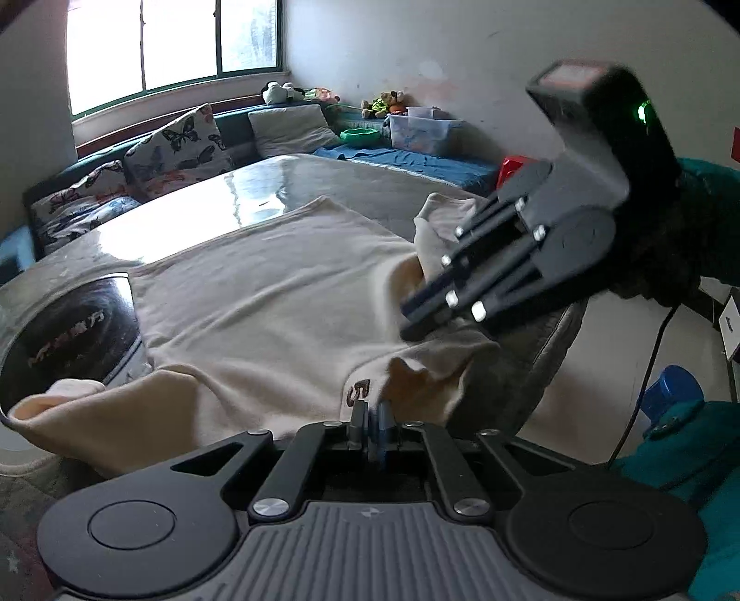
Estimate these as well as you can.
**Report the depth value at pixel (406, 436). Give it in cm.**
10.6 centimetres

**So which is further, pixel (400, 564) or pixel (387, 60)?**
pixel (387, 60)

**Distance, pixel (406, 436) to pixel (387, 60)? Give it in cm.**
268.6 centimetres

**Work out how far pixel (111, 311) is from the camera's viewpoint. Give it in cm.**
27.7 centimetres

**How far back from the lens is pixel (142, 433)? Give it in cm.**
15.9 centimetres

**Find the distance between pixel (463, 276) and the camera. Give it in cm.**
21.8 centimetres

**Say the depth of pixel (138, 453). Give it in cm.**
15.3 centimetres

